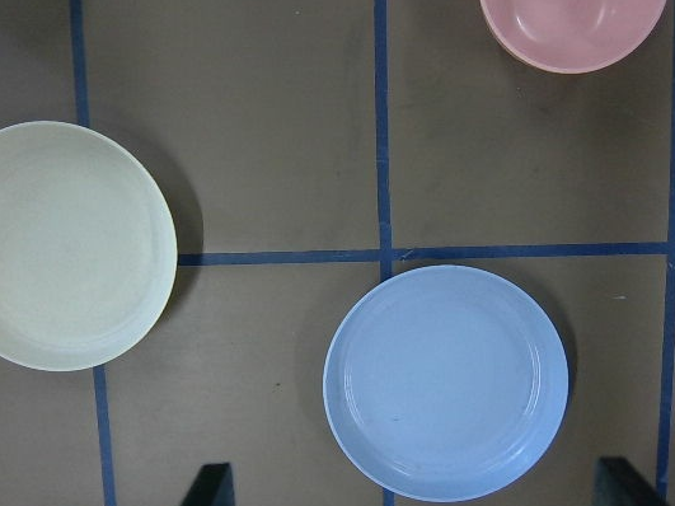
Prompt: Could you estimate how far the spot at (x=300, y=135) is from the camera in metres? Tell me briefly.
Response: 0.487 m or so.

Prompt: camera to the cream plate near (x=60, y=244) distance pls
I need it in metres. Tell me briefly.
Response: That's 0.501 m.

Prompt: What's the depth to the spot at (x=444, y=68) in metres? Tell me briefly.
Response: The depth is 0.475 m.

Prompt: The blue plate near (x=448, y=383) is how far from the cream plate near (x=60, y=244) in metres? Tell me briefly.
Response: About 0.344 m, straight-line.

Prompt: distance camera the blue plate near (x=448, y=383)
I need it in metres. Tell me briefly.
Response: Approximately 0.499 m.

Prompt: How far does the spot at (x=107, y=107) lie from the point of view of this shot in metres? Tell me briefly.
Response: 0.494 m.

